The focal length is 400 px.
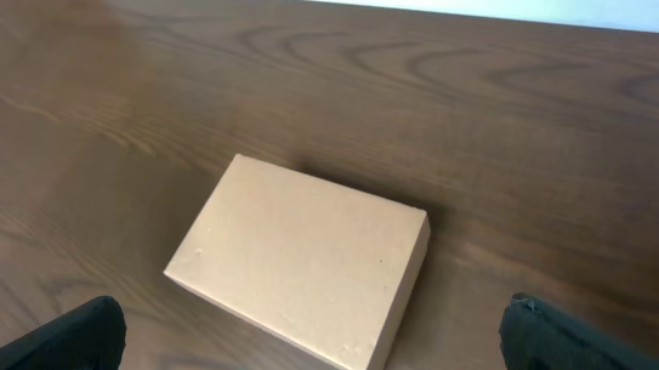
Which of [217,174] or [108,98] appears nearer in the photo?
[217,174]

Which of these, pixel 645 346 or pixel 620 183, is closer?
pixel 645 346

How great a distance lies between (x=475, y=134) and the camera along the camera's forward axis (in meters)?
0.464

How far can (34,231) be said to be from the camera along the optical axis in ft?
1.776

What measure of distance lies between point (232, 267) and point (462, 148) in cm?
28.9

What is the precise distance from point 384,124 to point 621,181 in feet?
0.824

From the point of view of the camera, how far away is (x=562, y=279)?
0.371 meters

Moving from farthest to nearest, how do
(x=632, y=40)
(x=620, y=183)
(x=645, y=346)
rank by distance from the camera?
(x=632, y=40) → (x=620, y=183) → (x=645, y=346)

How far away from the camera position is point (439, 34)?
0.552 metres

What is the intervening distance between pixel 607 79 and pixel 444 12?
225 mm

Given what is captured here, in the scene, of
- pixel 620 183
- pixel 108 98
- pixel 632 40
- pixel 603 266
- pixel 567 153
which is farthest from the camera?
pixel 108 98

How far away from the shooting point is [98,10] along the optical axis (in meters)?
0.799

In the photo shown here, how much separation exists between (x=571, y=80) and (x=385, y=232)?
0.323m

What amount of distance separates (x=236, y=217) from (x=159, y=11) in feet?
1.929

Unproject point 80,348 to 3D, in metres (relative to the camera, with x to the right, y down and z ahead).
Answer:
(-0.050, 0.033, 0.075)

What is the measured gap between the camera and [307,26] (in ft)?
2.041

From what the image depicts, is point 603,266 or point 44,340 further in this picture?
point 603,266

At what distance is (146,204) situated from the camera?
0.520m

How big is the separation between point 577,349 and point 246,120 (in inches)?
20.47

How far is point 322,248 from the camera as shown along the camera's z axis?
32.5cm

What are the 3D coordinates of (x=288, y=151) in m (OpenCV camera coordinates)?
(-0.054, -0.044, 0.511)

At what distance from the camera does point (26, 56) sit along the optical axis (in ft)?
2.559

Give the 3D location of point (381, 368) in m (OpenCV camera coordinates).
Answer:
(0.046, 0.163, 0.352)
